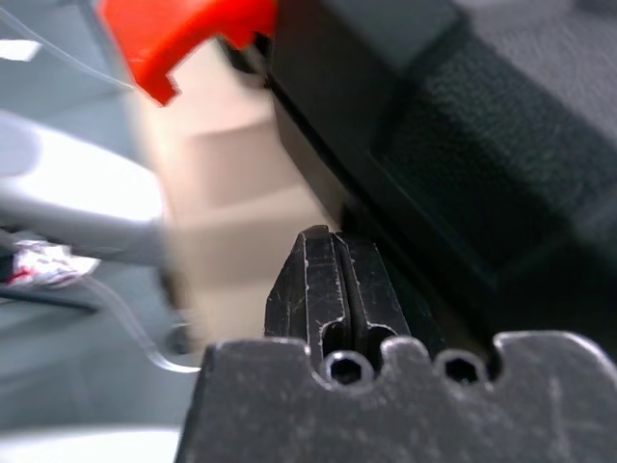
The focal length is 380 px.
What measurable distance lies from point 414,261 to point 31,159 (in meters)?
0.293

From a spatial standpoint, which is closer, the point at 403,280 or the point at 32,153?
the point at 403,280

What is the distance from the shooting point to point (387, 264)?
0.079m

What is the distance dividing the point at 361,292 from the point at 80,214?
29.5 cm

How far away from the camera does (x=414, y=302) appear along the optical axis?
7.0cm

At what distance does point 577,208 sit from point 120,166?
335 mm

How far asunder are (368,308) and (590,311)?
0.042m

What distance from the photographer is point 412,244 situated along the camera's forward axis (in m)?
0.078

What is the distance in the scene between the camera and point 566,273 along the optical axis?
0.070 metres

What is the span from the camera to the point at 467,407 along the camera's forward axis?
4.5 centimetres

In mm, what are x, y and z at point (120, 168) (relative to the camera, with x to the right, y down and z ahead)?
(-156, -52, 324)

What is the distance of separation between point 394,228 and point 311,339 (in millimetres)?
33

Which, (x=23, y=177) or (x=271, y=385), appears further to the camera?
(x=23, y=177)

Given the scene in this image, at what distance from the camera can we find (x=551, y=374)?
4.9cm

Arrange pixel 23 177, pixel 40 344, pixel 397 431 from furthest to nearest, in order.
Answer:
pixel 40 344 > pixel 23 177 > pixel 397 431

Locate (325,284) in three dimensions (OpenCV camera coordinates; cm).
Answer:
(0.4, 1.0, 6.9)

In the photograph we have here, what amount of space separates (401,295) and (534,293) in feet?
0.089

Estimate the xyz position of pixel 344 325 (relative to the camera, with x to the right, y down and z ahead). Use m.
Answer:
(0.007, 0.016, 0.063)

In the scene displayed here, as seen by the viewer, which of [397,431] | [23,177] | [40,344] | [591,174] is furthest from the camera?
[40,344]

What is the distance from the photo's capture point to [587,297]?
0.069m

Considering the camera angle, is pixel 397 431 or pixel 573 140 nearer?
pixel 397 431

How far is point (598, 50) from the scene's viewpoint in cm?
7.0

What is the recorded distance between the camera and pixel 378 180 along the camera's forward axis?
8.1cm
